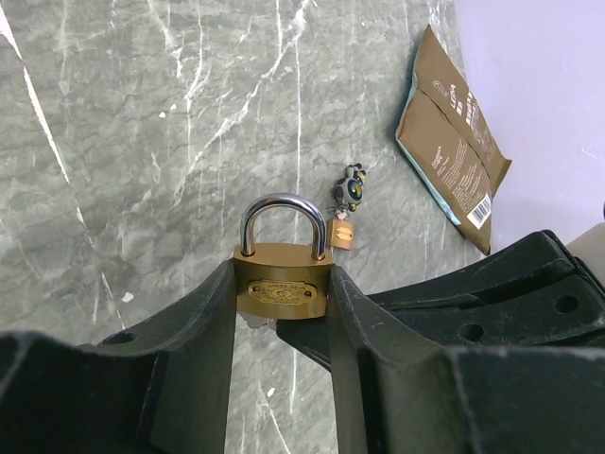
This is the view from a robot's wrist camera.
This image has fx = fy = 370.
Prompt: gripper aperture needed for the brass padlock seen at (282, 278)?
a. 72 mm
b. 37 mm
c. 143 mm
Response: b

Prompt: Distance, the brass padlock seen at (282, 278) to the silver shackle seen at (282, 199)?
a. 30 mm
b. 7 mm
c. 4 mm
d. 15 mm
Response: a

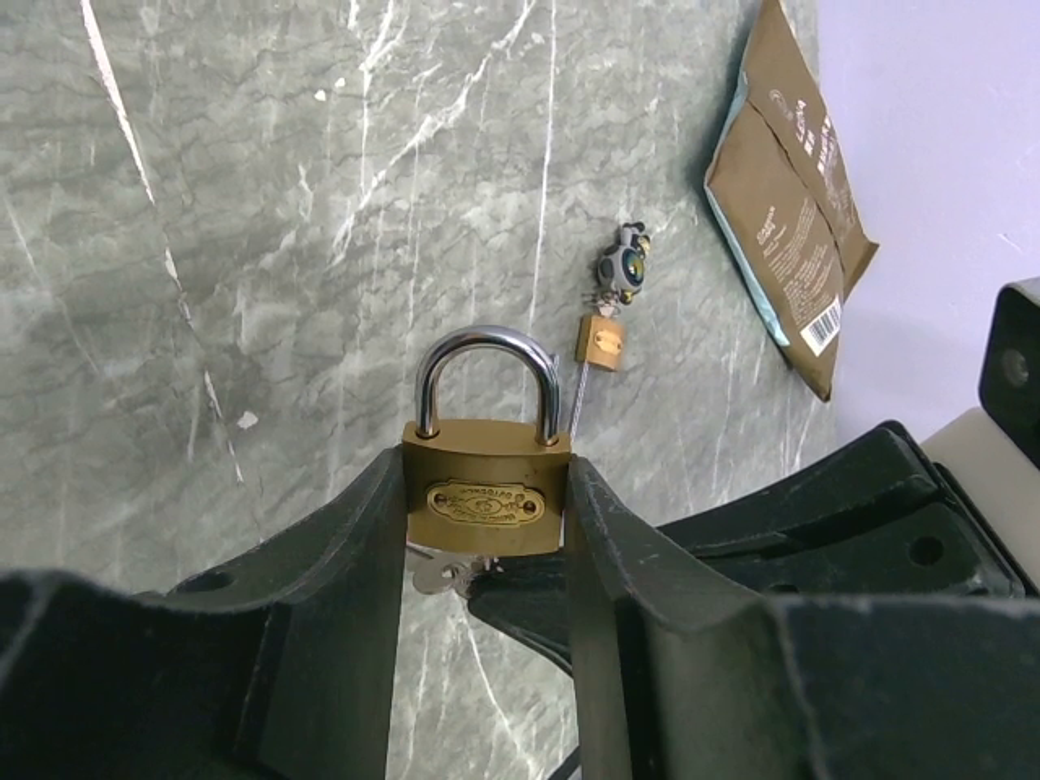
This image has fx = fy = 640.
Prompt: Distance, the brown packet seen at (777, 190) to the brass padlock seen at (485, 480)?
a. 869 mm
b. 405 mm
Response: b

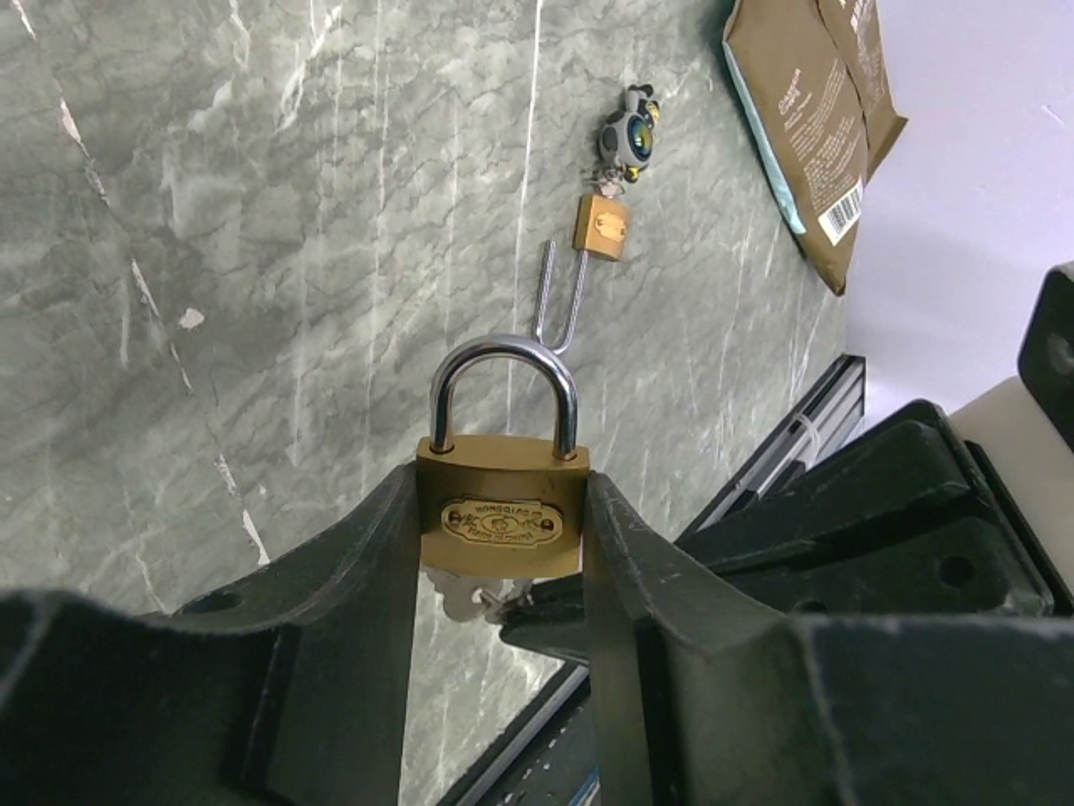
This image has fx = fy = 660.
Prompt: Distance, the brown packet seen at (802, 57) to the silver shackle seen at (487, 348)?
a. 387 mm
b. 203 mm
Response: a

